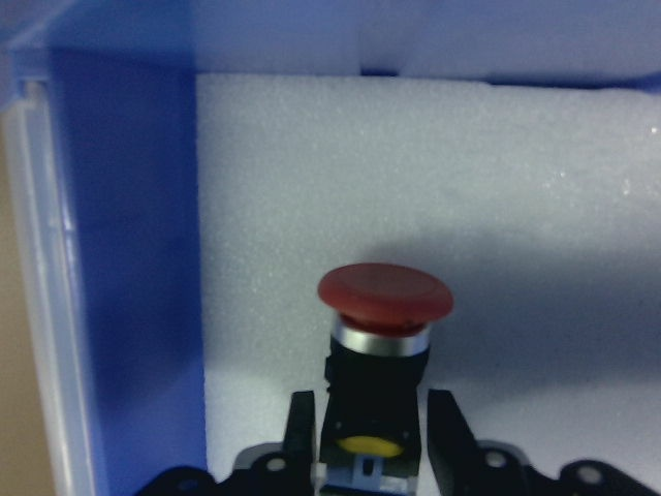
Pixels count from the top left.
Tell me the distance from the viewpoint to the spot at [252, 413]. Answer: Estimated at 20.0 cm.
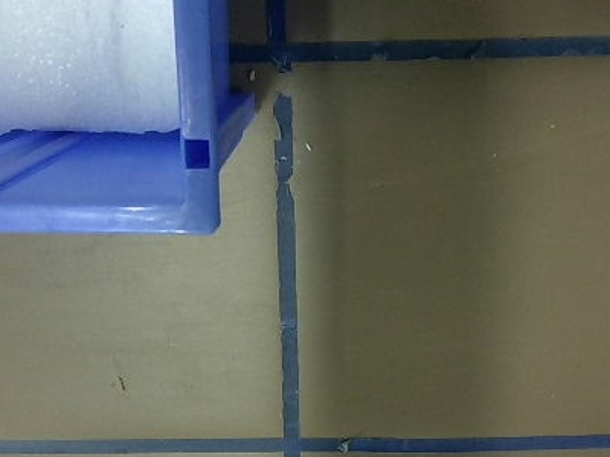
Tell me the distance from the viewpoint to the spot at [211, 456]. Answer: Estimated at 44.6 cm.
